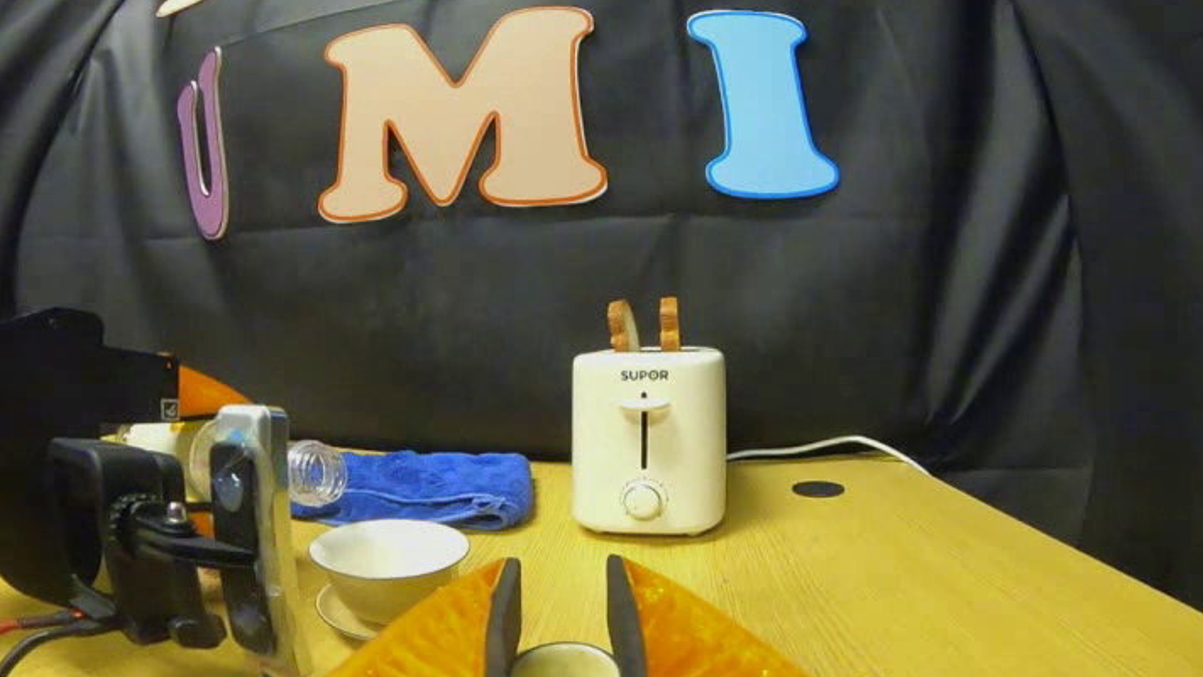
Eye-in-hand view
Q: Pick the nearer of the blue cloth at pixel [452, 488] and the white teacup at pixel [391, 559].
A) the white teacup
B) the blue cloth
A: A) the white teacup
